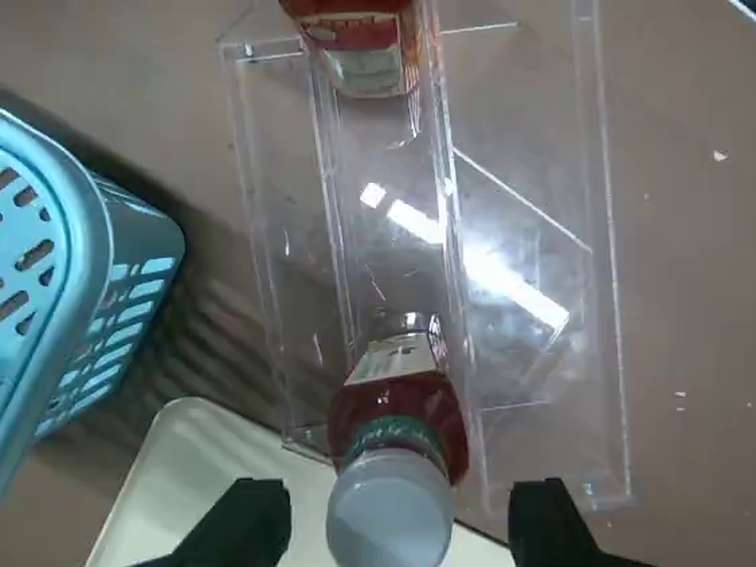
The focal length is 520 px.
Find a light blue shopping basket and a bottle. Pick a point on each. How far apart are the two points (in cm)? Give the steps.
Light blue shopping basket: pixel (90, 255), depth ≈ 24.5 cm
Bottle: pixel (398, 444), depth ≈ 18.4 cm
Offset across the image ≈ 16.9 cm
Depth offset = 24.5 - 18.4 = 6.1 cm
Straight-line distance = √(offset across the image² + depth offset²) = √(16.9² + 6.1²) = 18.0 cm
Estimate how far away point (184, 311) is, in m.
0.428
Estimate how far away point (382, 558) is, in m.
0.160
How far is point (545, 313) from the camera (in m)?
0.431
